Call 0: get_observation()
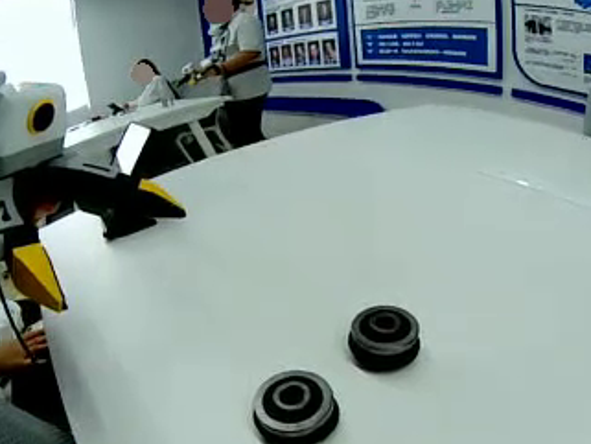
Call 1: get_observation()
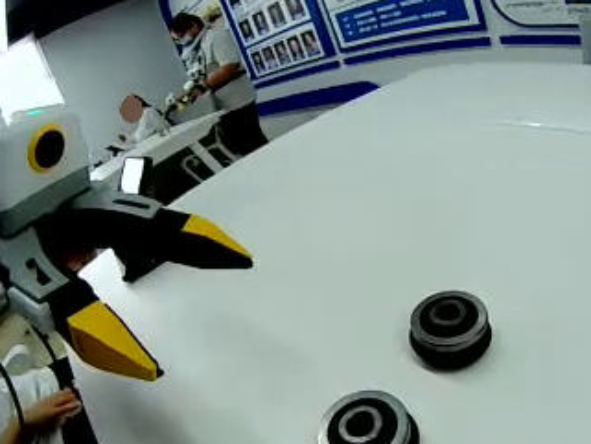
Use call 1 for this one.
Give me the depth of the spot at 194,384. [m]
Approximately 0.24 meters.
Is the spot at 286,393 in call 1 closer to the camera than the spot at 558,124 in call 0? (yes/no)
Yes.
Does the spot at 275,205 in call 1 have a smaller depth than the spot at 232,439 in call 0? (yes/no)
No.
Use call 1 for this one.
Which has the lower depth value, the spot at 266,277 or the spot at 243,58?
The spot at 266,277.
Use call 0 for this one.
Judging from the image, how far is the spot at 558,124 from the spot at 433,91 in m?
Approximately 0.87 meters.
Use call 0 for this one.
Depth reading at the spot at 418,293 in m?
Approximately 0.28 meters.
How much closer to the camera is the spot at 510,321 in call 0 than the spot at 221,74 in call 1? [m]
1.95 meters.
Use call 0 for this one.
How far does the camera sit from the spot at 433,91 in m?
Approximately 2.43 meters.
